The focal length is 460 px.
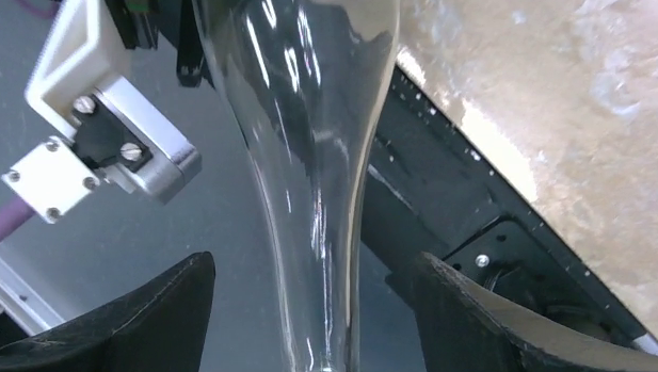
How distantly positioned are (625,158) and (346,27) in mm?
227

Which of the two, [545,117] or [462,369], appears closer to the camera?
[462,369]

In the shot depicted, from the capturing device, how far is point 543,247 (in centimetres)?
32.5

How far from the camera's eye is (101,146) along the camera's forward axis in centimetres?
13.6

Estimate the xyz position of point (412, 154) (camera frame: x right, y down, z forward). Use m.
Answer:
(0.059, -0.023, 0.334)

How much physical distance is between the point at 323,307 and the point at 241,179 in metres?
0.24

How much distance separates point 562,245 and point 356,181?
220 millimetres

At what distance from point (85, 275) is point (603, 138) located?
0.52 metres

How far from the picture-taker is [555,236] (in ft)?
1.06

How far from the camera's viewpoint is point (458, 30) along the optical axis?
29.9 cm

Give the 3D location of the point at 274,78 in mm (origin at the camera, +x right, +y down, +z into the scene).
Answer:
(-19, -37, 160)

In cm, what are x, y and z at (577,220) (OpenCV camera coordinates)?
(16.9, 2.3, 31.7)

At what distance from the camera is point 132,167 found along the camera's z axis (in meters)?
0.14

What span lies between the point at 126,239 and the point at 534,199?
38.0cm

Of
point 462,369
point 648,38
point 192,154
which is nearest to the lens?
point 462,369

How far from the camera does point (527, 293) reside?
1.079 ft

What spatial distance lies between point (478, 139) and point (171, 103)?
0.24 m

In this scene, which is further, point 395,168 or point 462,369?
point 395,168

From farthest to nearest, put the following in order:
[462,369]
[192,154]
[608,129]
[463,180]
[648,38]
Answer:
1. [463,180]
2. [608,129]
3. [648,38]
4. [192,154]
5. [462,369]

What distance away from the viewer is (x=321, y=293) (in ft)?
0.54

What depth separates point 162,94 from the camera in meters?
0.38

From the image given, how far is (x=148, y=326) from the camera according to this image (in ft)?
0.30

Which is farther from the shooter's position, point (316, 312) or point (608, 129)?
point (608, 129)
